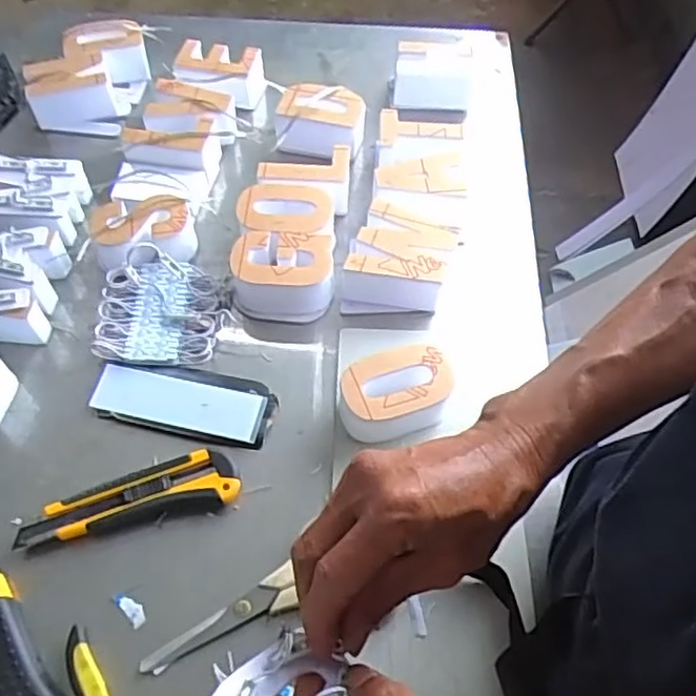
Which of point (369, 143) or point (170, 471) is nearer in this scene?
point (170, 471)

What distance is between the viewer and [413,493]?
301mm

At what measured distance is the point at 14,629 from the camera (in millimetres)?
438

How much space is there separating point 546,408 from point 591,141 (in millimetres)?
1591

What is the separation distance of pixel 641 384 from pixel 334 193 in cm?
35.8

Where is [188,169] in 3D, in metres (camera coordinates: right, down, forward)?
(-0.153, -0.171, 0.645)

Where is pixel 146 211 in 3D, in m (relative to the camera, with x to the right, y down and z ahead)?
(-0.175, -0.118, 0.583)

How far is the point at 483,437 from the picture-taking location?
1.138 ft

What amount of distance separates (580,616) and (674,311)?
0.541ft

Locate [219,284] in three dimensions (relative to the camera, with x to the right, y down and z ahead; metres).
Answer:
(-0.113, -0.056, 0.591)

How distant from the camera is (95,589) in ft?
1.527

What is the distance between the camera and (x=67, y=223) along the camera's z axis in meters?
0.604

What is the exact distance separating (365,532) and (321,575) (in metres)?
0.030

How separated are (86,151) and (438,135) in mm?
372

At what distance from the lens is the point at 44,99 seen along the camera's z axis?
2.195 feet

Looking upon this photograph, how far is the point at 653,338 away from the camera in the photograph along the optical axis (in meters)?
0.355

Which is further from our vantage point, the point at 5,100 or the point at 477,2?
the point at 477,2

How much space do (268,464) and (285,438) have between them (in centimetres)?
2.4

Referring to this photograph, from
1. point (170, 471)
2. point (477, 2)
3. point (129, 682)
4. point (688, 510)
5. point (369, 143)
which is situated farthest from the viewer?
point (477, 2)

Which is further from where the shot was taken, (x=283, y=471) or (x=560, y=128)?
(x=560, y=128)

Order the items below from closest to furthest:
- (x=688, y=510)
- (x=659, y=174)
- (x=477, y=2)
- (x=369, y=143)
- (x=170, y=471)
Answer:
(x=688, y=510)
(x=170, y=471)
(x=369, y=143)
(x=659, y=174)
(x=477, y=2)

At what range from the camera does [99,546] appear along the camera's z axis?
483 millimetres

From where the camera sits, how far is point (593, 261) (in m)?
1.531
